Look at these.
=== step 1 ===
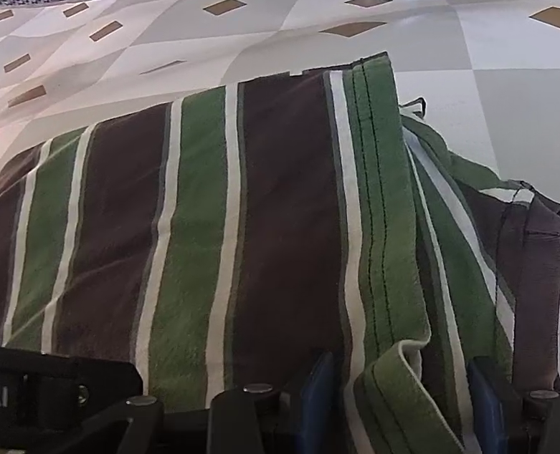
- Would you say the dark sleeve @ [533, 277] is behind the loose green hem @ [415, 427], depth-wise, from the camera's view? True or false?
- true
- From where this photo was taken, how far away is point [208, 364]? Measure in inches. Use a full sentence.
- Measured from the camera, point [208, 364] is 6.0 inches away.
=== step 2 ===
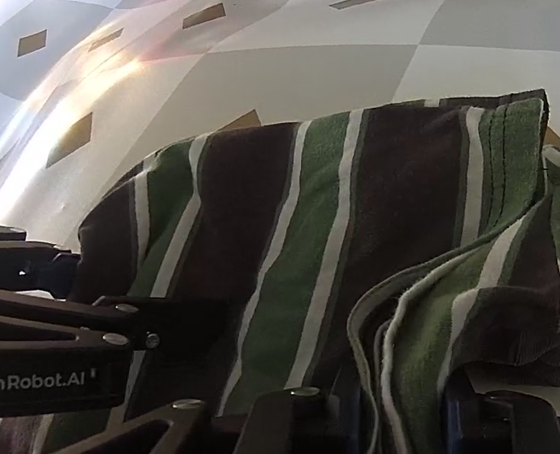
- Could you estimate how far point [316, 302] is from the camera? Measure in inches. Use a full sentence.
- Seen from the camera, point [316, 302] lies at a depth of 6.4 inches.
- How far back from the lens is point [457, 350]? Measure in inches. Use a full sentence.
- From the look of it, point [457, 350] is 4.3 inches from the camera.
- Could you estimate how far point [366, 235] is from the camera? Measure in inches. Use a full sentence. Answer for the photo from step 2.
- The estimated depth of point [366, 235] from the camera is 6.4 inches.
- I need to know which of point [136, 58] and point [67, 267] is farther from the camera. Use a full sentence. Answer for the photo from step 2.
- When point [136, 58] and point [67, 267] are compared by camera distance, the farther is point [136, 58].
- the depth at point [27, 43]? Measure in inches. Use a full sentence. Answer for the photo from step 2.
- Seen from the camera, point [27, 43] lies at a depth of 26.8 inches.
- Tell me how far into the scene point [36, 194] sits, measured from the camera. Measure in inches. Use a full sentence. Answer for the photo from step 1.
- The depth of point [36, 194] is 9.5 inches.
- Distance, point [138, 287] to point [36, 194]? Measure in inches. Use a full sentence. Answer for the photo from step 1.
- In the real scene, point [138, 287] and point [36, 194] are separated by 3.7 inches, point to point.
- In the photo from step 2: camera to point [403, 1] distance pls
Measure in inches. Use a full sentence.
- The camera's distance to point [403, 1] comes out to 14.4 inches.
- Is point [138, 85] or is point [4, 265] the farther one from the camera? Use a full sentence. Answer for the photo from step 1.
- As for point [138, 85] and point [4, 265], the farther away is point [138, 85].
